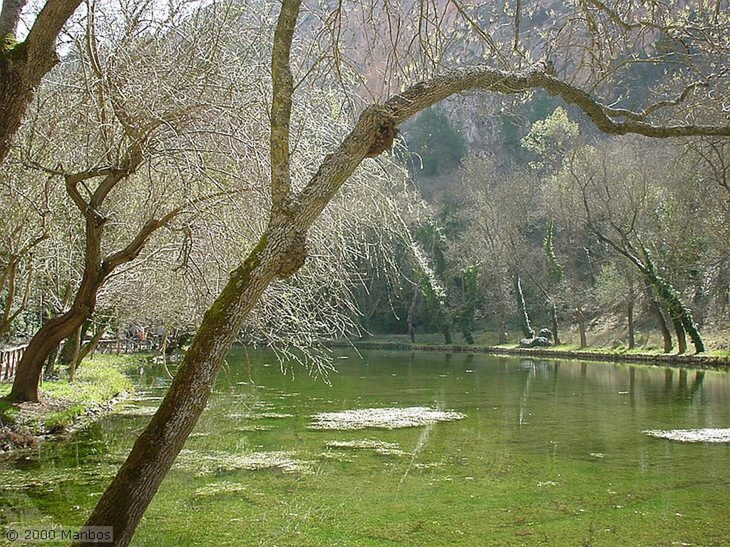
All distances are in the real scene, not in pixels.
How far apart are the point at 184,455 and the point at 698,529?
220 inches

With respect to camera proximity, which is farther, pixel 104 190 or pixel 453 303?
pixel 453 303

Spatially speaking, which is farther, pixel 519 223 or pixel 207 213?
pixel 519 223

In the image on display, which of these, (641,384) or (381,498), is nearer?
(381,498)

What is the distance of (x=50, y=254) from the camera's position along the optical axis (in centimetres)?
934

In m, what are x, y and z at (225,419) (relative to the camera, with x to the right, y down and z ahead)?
(-2.21, 2.32, 11.98)

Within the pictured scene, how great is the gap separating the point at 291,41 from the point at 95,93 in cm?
267

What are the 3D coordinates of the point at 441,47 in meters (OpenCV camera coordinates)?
(0.53, -1.57, 5.25)

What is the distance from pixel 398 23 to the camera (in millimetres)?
4879

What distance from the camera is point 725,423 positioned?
11.6 metres

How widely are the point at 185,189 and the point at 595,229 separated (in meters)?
22.7

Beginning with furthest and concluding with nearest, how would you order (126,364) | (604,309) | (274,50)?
(604,309) → (126,364) → (274,50)

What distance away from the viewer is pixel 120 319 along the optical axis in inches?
504

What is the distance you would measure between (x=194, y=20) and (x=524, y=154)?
41.7 m

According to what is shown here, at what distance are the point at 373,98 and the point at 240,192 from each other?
1.66 metres

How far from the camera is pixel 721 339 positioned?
2469 cm

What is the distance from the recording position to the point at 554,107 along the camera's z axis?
4544 centimetres

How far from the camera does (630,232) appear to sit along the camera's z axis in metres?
25.2

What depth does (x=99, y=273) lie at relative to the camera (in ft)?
28.4

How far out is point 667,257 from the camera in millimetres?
25297

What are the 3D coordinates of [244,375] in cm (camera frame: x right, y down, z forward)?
(-332, 280, 2073)

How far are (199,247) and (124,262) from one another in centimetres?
158

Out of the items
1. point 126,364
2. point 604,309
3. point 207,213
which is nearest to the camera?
point 207,213
